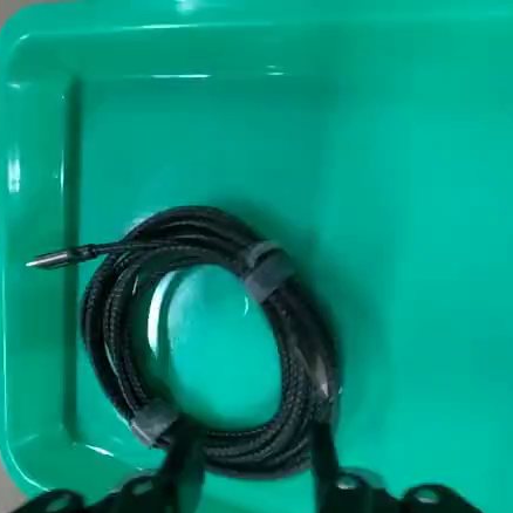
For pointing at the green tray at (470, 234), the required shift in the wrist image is up.
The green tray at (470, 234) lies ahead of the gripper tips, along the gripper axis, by 3.1 centimetres.
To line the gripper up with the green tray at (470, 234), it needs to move 8.2 centimetres right.
